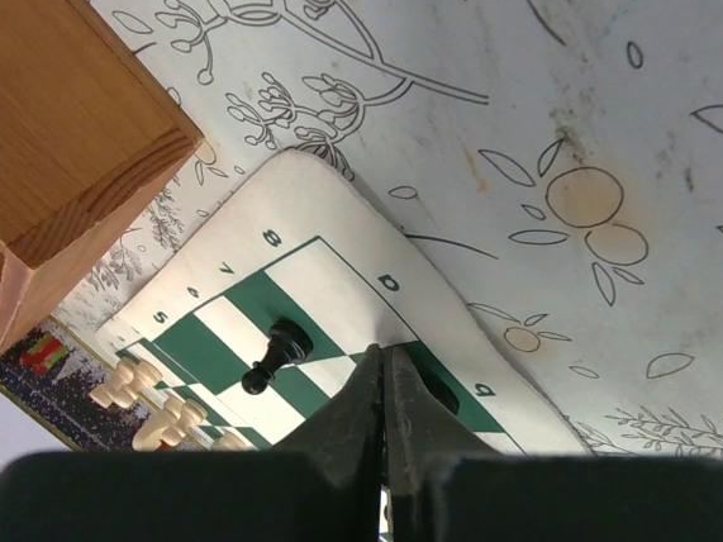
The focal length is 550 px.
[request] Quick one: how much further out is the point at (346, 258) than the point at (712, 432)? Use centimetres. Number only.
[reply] 2.9
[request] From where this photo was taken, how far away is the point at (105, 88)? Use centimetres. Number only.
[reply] 12.3
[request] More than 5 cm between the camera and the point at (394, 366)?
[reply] yes
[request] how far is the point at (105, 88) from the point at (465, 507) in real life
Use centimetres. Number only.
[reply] 12.3
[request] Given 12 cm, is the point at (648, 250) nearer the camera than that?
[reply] yes
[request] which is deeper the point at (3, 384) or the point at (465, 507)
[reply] point at (3, 384)
